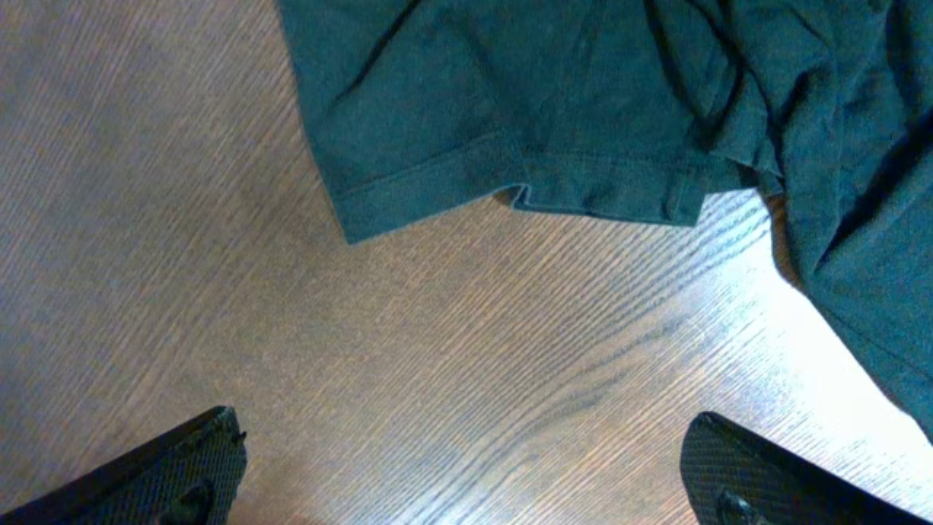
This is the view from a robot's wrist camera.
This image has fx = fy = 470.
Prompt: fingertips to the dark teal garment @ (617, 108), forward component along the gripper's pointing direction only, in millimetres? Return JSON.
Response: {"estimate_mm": 133}

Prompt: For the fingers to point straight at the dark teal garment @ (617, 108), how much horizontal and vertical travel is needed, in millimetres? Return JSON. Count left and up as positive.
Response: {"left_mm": -64, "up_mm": 47}

